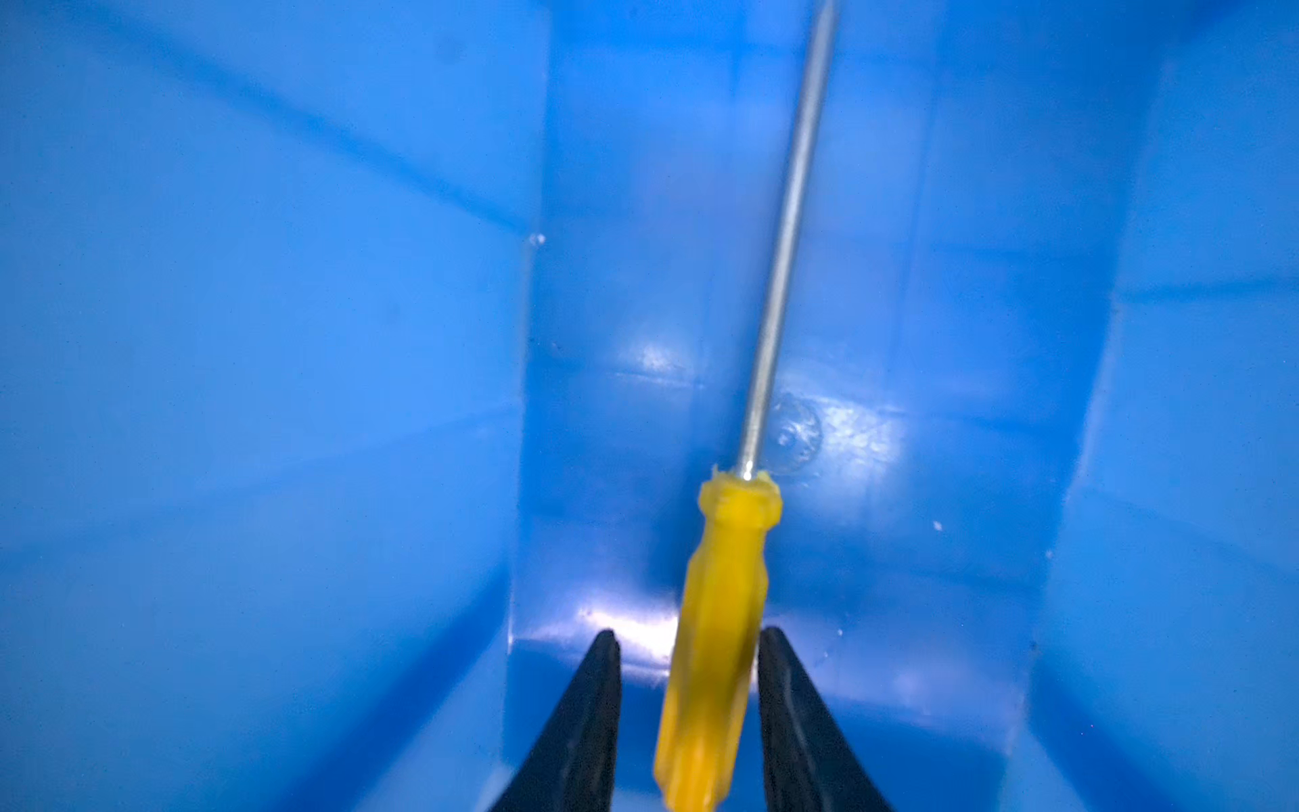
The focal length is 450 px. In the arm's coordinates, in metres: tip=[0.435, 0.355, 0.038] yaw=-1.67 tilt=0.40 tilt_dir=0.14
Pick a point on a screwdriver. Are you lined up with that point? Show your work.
Screwdriver: at (724, 597)
Where the gripper would land: (675, 605)
Error right in the image: about 0.012 m
Error up in the image: about 0.014 m
Image right, in the arm's axes = (cos(yaw), sin(yaw)) = (cos(-1.67), sin(-1.67)) = (-0.099, -0.995)
Image up, in the arm's axes = (-sin(yaw), cos(yaw)) = (0.995, -0.099)
Move = error right * image right + error up * image up = 0.012 * (-0.099, -0.995) + 0.014 * (0.995, -0.099) = (0.013, -0.013) m
Target = tip + move = (0.435, 0.355) + (0.013, -0.013) = (0.448, 0.342) m
Distance to move = sqrt(0.013^2 + (-0.013)^2) = 0.018 m
Lined up (within 0.02 m)? 0.018 < 0.02, so yes
